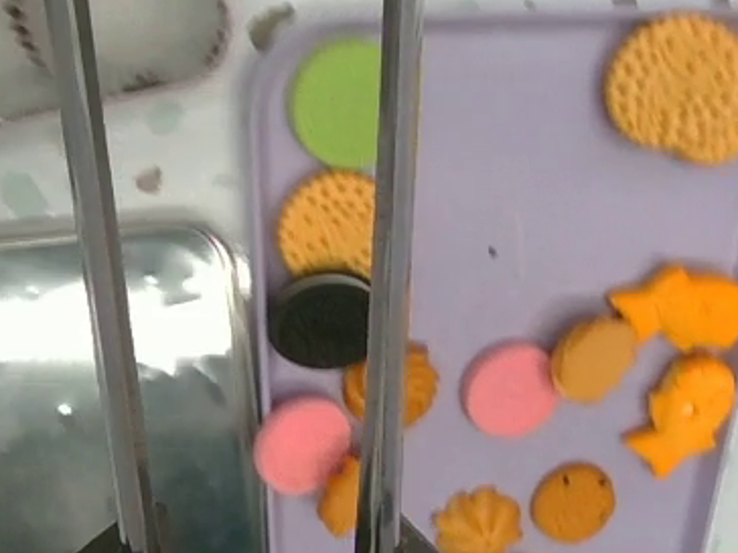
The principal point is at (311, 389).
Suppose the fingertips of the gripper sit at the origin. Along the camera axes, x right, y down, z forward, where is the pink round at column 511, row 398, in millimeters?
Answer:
[96, -21, 198]
